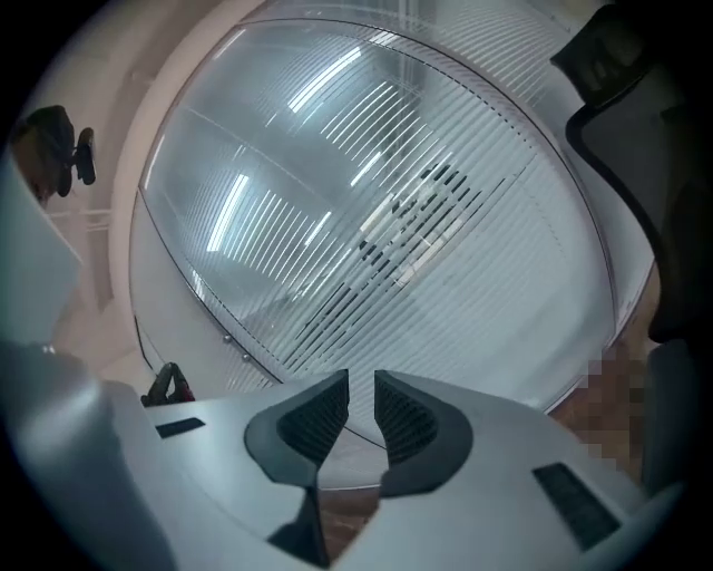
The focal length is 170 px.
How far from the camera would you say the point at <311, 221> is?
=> Somewhere near 37.7 cm.
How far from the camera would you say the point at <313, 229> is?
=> Somewhere near 38.1 cm.
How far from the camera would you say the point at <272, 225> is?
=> Somewhere near 39.3 cm.
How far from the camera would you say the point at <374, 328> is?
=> Somewhere near 40.9 cm.
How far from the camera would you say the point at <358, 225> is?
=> Somewhere near 36.4 cm.
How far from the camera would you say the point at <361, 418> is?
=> Somewhere near 49.0 cm.
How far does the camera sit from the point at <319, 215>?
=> About 37.1 cm.
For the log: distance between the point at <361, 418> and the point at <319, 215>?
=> That's roughly 64.1 cm.
